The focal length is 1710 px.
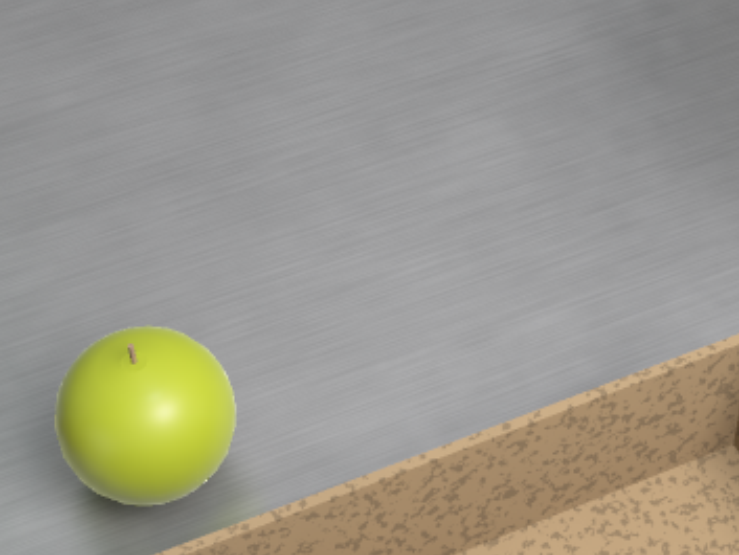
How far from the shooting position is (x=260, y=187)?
0.902m

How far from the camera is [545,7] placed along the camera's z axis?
0.995 metres

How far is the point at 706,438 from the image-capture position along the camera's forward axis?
2.485 ft

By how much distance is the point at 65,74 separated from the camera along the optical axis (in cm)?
97.2
